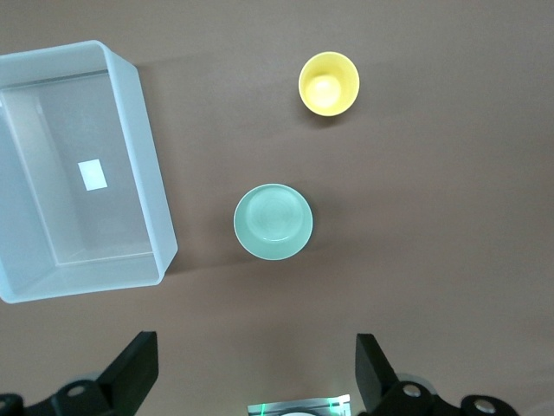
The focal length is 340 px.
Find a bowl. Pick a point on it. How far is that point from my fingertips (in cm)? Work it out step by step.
Where the fingertips would meet: pixel (258, 338), depth ~ 16.4 cm
Bowl: pixel (273, 220), depth ~ 54.8 cm
Forward = object depth - fingertip depth = 54.8 - 16.4 = 38.4 cm
Right of the fingertips ~ 0.1 cm
Down from the fingertips ~ -4.8 cm
Straight-line distance = sqrt(forward**2 + right**2 + down**2) = sqrt(38.4**2 + 0.1**2 + (-4.8)**2) = 38.7 cm
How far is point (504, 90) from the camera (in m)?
0.488
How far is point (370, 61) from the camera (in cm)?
48.3
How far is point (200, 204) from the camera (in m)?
0.548
